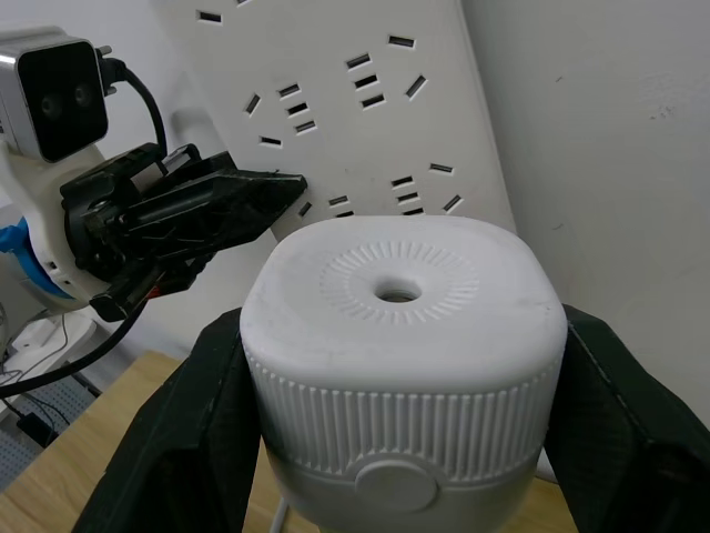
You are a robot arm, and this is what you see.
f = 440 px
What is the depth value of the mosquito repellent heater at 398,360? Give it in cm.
Its depth is about 6.4 centimetres.
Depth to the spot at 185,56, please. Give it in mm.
That's 163 millimetres.
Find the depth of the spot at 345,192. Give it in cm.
Approximately 18.7 centimetres.
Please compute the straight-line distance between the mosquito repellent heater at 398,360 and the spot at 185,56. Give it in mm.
Somewhere around 154 millimetres.
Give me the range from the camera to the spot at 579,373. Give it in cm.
The spot at 579,373 sits about 7.2 centimetres away.
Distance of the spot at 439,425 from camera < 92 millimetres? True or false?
true
